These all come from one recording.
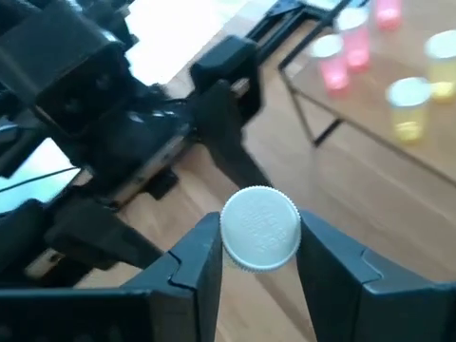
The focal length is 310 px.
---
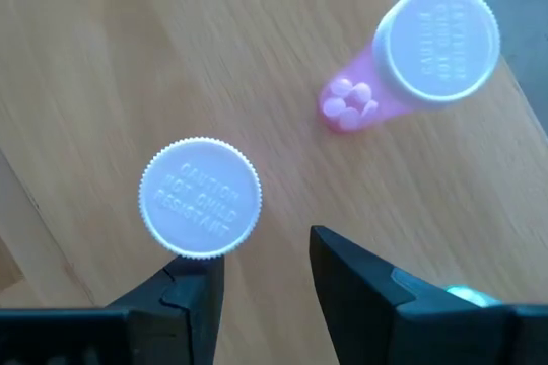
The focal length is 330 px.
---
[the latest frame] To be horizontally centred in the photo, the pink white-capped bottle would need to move left.
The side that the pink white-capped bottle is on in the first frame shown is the right.
